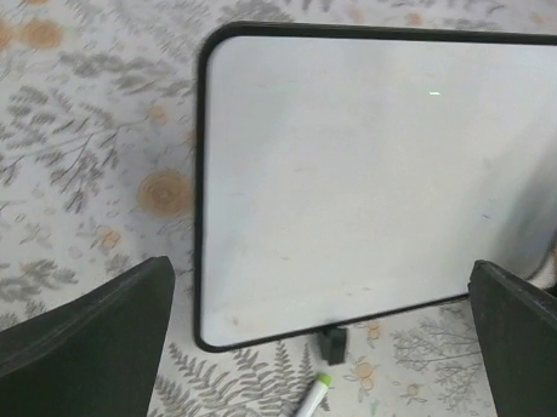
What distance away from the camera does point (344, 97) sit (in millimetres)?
275

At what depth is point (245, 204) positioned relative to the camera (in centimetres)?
29.7

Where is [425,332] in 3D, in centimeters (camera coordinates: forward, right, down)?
(41.4, 12.0, 10.1)

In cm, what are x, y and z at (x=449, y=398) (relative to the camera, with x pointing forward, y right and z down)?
(39.8, 13.5, 14.9)

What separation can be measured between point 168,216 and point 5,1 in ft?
0.695

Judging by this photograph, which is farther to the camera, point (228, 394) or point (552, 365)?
point (228, 394)

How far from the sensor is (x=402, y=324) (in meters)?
0.411

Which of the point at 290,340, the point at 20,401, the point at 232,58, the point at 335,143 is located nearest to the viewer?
the point at 20,401

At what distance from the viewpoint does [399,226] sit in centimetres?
34.8

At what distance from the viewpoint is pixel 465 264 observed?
393 millimetres

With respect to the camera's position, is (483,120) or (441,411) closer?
(483,120)

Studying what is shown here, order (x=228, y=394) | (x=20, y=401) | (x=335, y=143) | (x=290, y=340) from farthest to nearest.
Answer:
(x=290, y=340)
(x=228, y=394)
(x=335, y=143)
(x=20, y=401)

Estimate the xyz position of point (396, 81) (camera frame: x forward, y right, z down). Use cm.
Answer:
(27.9, 6.5, -6.9)

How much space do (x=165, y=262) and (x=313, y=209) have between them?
17.7cm

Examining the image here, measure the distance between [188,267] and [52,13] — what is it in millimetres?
231

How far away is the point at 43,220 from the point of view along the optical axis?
36.5 cm

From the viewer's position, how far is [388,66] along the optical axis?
10.73 inches

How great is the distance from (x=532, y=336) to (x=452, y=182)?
0.820 ft

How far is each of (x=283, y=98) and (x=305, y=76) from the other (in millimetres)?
15

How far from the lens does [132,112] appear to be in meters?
0.416

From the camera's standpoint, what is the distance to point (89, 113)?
1.327ft

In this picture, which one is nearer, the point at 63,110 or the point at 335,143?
the point at 335,143

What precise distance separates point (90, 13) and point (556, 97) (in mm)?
362
